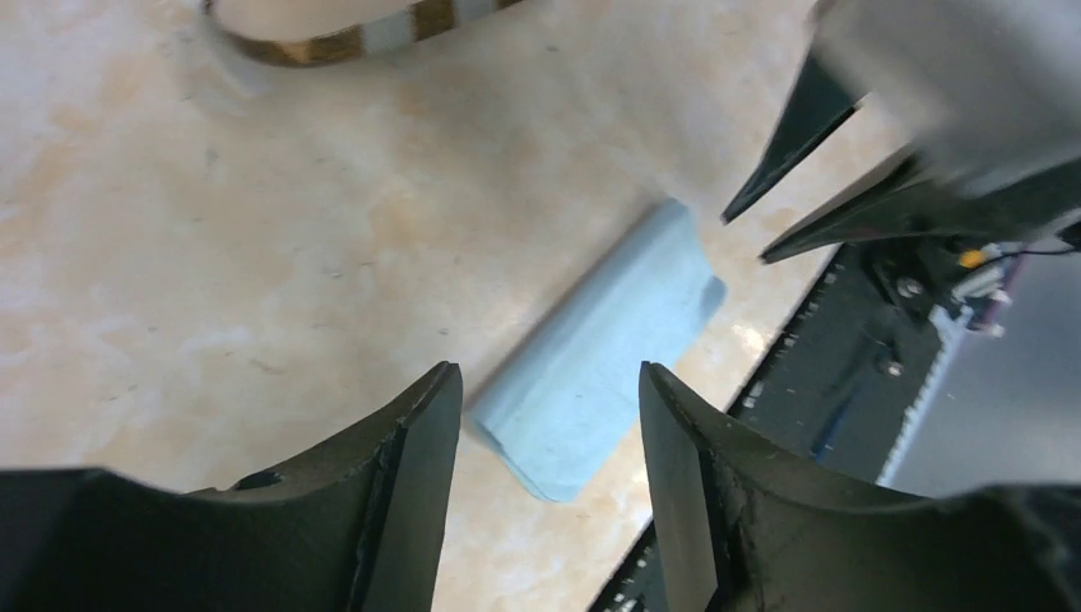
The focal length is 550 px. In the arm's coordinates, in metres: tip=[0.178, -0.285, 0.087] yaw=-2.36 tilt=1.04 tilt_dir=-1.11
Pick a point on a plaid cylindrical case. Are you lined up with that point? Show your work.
Plaid cylindrical case: pixel (319, 49)
Going straight down, the gripper lands at: (458, 371)
Offset right in the picture ≈ -0.060 m
Offset up in the picture ≈ 0.090 m
Picture right, in the arm's axes = (cos(yaw), sin(yaw)) = (cos(-2.36), sin(-2.36)) = (-0.710, -0.704)
Picture up, in the arm's axes = (-sin(yaw), cos(yaw)) = (0.704, -0.710)
Move = offset right * picture right + offset up * picture up = -0.060 * (-0.710, -0.704) + 0.090 * (0.704, -0.710) = (0.106, -0.022) m
Goal = tip + move = (0.178, -0.285) + (0.106, -0.022) = (0.284, -0.307) m
Length of the move = sqrt(0.106^2 + (-0.022)^2) = 0.108 m
Lined up (within 0.02 m)? 0.108 >= 0.02, so no
